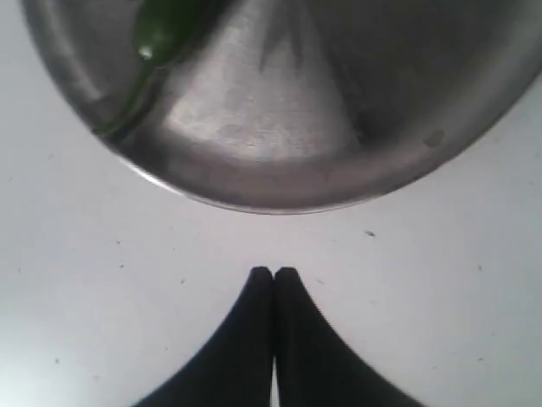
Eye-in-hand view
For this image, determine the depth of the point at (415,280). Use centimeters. 23.5
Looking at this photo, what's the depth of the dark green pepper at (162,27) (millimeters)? 203
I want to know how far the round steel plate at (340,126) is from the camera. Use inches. 8.6
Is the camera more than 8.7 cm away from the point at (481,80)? Yep
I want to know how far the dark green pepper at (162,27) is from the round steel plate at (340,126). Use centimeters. 10.0
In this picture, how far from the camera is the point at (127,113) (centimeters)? 22.8
